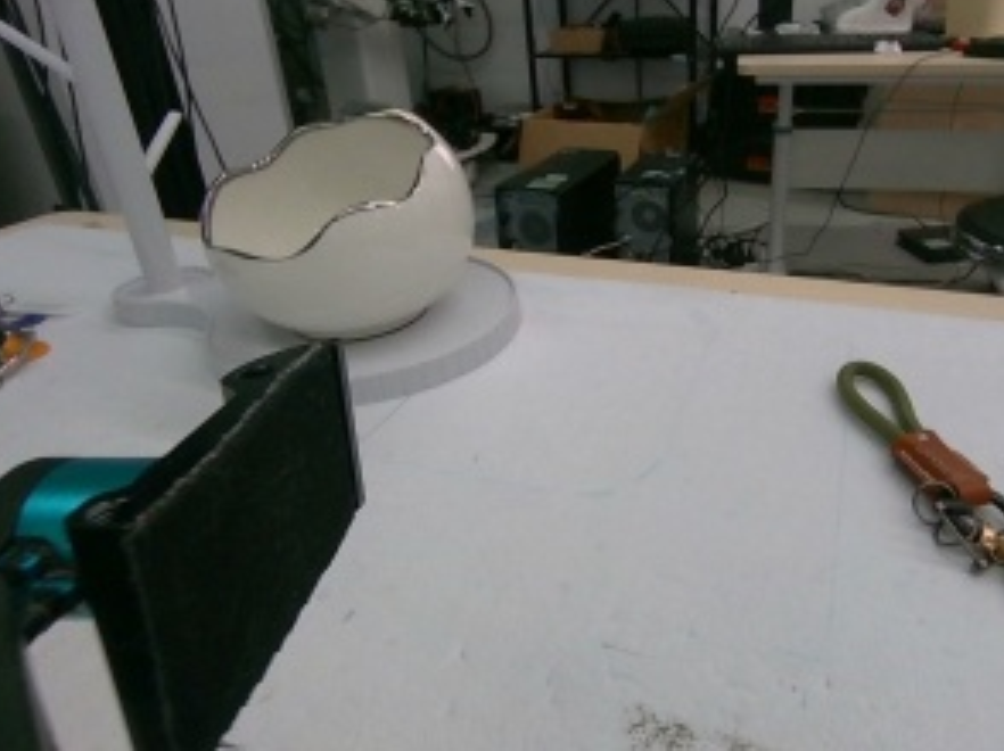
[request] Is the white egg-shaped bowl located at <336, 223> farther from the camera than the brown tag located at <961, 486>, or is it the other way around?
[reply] white egg-shaped bowl
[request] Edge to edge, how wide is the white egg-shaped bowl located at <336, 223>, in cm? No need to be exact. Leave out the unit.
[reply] 13
